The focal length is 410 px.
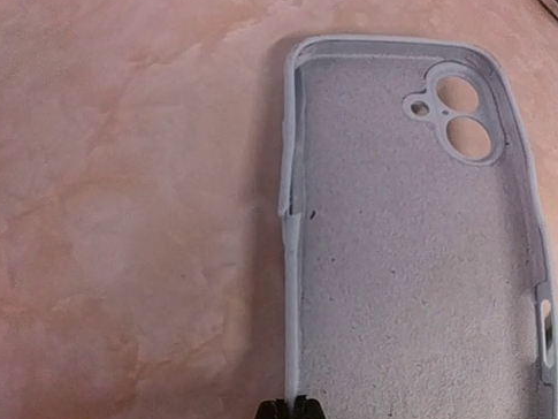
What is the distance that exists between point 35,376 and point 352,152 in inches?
4.37

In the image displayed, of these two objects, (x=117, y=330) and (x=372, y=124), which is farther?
(x=372, y=124)

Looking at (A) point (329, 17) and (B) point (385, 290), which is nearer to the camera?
(B) point (385, 290)

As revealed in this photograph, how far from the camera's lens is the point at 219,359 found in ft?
0.335

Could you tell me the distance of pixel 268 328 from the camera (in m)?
0.107

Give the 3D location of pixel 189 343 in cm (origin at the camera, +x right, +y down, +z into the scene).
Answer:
(-2.4, 3.5, 10.2)

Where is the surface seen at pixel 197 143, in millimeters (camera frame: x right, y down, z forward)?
(-24, -20, 118)

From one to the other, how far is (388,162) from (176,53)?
7.7 cm

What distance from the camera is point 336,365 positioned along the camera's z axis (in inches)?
3.82

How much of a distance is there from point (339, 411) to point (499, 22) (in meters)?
0.186

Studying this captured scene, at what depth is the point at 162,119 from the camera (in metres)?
0.119

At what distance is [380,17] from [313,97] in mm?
57

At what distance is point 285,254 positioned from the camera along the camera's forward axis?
108 mm

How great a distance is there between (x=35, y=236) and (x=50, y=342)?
3.0 cm

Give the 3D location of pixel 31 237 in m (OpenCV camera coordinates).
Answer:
(-0.070, 0.008, 0.101)

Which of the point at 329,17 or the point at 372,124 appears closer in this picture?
the point at 372,124

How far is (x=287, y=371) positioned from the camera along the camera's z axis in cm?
9.7

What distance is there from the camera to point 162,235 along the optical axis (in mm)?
109

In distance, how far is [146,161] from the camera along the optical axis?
114 millimetres

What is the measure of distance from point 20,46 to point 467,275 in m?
0.164

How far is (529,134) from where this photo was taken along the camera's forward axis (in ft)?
0.482
